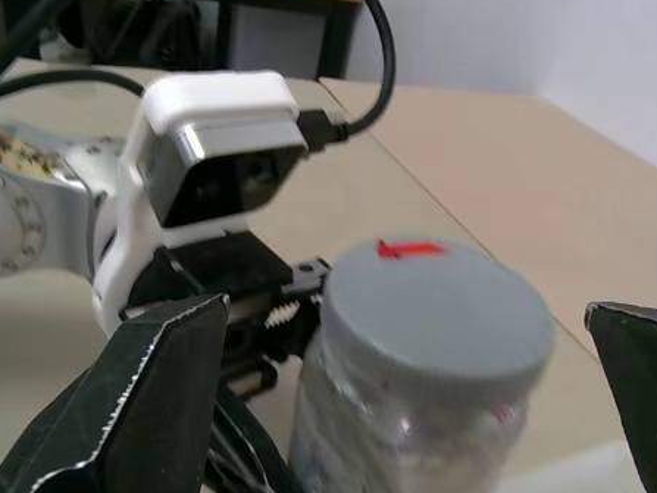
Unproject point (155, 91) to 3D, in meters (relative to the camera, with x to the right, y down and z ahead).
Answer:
(-0.046, -0.041, 0.157)

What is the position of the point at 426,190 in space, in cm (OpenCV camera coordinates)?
(9.7, -5.6, 56.7)

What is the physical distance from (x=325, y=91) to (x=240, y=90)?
2.041 feet

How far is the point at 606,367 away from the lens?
9.5 centimetres

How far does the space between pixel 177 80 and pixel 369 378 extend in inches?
3.80

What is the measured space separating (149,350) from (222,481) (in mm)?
105

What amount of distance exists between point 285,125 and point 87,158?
0.11 m

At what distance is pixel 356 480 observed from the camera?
132 mm

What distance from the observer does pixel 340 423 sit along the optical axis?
0.13m

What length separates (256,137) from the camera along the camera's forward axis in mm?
165

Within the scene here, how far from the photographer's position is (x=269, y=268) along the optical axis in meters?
0.19

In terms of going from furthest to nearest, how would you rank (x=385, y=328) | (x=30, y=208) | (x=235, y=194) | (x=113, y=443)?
(x=30, y=208) → (x=235, y=194) → (x=385, y=328) → (x=113, y=443)

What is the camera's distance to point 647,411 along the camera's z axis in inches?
3.21

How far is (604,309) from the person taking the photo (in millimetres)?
94

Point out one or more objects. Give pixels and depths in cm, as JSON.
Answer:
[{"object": "lid", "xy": [438, 317], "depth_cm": 11.9}]

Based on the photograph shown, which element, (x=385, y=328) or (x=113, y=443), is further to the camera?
(x=385, y=328)

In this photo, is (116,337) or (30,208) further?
(30,208)

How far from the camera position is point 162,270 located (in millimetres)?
190
